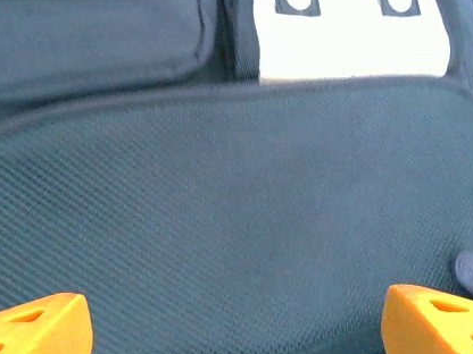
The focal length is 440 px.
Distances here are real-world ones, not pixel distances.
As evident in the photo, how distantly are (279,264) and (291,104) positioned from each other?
0.067 meters

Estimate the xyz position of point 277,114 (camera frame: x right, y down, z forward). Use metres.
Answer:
(0.017, -0.026, 0.184)

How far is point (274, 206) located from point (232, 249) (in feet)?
0.080

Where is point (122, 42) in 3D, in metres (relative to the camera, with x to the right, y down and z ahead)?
(-0.043, -0.051, 0.164)

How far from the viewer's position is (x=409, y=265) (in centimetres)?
19.3

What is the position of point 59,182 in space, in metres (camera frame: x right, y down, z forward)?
(-0.058, 0.002, 0.145)

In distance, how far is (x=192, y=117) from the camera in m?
0.169

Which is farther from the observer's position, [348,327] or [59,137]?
[348,327]

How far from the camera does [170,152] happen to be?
16.2 cm

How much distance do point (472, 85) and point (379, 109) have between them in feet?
0.219

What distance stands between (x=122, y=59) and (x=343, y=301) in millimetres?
128

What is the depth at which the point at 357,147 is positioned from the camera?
192mm

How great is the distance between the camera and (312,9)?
0.638 feet

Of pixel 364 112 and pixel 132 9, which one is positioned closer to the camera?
pixel 132 9

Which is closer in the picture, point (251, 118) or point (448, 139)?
point (251, 118)

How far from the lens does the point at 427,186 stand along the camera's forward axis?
0.202m

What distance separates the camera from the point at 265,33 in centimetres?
18.6

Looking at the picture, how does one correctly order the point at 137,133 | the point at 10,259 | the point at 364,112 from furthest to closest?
1. the point at 364,112
2. the point at 137,133
3. the point at 10,259

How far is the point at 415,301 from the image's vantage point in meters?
0.083

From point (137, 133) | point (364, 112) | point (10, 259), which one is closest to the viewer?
point (10, 259)

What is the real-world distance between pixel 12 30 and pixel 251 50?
0.091m

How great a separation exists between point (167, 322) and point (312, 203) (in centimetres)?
7.2

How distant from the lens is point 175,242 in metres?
0.156
